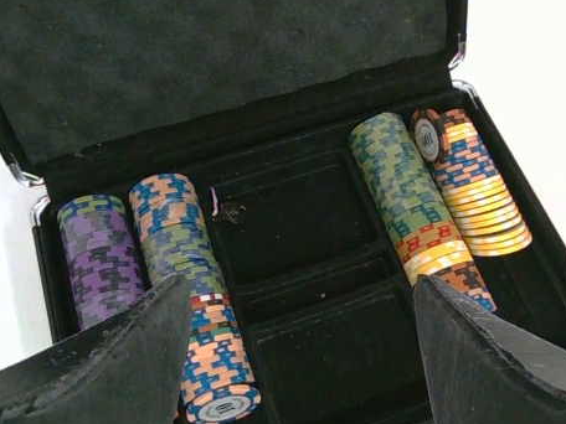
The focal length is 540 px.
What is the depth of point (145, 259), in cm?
30.9
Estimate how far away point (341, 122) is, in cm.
34.9
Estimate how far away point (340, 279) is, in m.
0.34
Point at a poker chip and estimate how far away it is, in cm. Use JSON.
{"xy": [164, 200], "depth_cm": 31.2}
